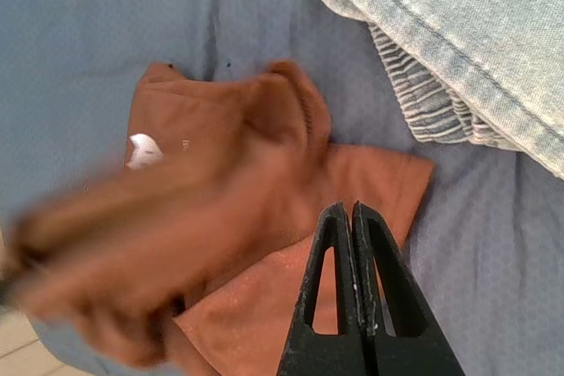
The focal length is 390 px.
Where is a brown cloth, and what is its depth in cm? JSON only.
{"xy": [188, 230], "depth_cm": 26.0}
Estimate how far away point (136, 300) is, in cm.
28.7
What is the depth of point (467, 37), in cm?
18.9
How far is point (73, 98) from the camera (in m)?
0.394
